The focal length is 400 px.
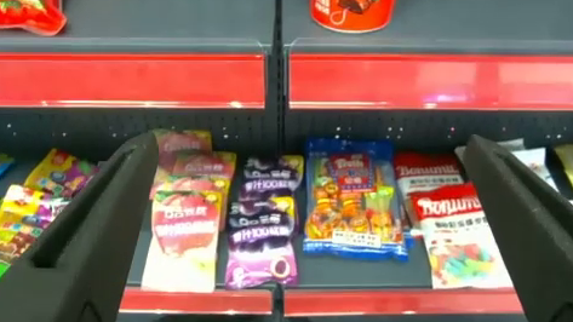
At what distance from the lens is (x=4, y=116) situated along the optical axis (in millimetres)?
707

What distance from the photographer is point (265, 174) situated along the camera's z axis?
708mm

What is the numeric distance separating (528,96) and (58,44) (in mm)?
349

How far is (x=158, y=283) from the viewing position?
0.587m

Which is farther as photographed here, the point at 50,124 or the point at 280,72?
the point at 50,124

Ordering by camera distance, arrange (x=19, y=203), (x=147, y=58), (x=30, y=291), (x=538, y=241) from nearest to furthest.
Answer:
1. (x=30, y=291)
2. (x=538, y=241)
3. (x=147, y=58)
4. (x=19, y=203)

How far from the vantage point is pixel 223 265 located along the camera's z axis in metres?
0.606

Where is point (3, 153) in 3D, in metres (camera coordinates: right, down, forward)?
(-0.543, -0.015, 0.755)

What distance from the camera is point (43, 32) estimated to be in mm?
299

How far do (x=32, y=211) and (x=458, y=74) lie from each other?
2.223 feet

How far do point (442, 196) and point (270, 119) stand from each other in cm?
31.9

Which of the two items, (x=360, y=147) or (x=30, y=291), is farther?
(x=360, y=147)

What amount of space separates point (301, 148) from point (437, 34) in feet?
1.554

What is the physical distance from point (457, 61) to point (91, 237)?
27.5cm

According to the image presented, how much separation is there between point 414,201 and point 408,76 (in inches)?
15.75

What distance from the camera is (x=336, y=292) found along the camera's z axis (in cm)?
58.6

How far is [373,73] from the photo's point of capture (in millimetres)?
288

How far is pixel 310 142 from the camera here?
730 millimetres

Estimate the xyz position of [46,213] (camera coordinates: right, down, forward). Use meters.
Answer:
(-0.398, 0.088, 0.655)

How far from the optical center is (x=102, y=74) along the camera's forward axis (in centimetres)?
29.2

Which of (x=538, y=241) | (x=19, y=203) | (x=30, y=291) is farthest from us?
(x=19, y=203)

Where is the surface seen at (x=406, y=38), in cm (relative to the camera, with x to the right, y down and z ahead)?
(8.8, -9.0, 29.5)
